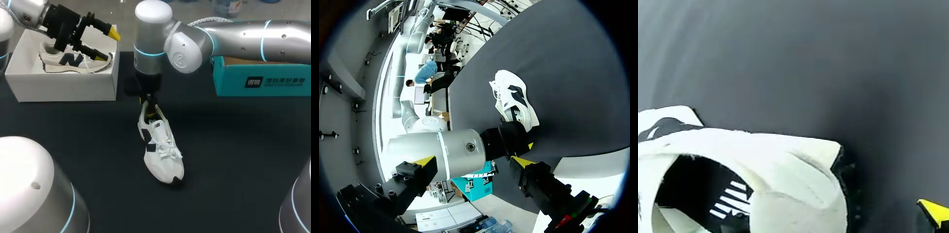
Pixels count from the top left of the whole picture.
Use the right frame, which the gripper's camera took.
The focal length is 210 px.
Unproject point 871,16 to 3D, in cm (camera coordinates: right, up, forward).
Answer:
(6.3, 9.0, 15.9)

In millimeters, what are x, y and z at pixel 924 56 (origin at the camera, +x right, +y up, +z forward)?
(103, 52, 141)

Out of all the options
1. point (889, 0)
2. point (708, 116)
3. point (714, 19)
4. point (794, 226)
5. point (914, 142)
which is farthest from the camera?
point (714, 19)

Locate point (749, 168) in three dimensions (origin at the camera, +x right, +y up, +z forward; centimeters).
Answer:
(-1.8, -2.0, 8.0)

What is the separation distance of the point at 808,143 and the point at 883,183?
0.215 ft

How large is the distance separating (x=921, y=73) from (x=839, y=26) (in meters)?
0.081

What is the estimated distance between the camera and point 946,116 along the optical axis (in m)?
0.129

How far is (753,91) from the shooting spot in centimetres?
18.0

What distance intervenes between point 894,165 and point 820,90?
0.082 meters

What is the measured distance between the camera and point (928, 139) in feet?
0.433

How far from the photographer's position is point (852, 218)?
0.142 meters

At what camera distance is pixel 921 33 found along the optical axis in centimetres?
14.4

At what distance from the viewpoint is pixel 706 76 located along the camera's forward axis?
0.201m

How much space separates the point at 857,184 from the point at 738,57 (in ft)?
0.505

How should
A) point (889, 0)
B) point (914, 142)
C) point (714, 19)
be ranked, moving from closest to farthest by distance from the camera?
point (914, 142)
point (889, 0)
point (714, 19)

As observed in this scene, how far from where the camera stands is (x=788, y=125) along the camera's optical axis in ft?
0.545

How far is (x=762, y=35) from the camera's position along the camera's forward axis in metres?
0.187

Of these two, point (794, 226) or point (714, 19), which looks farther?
point (714, 19)

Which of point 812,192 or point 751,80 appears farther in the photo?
point 751,80

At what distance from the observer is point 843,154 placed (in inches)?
5.90

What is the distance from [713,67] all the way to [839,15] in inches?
5.16

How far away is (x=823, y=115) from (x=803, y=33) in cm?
7.6

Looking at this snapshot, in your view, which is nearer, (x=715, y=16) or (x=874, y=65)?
(x=874, y=65)
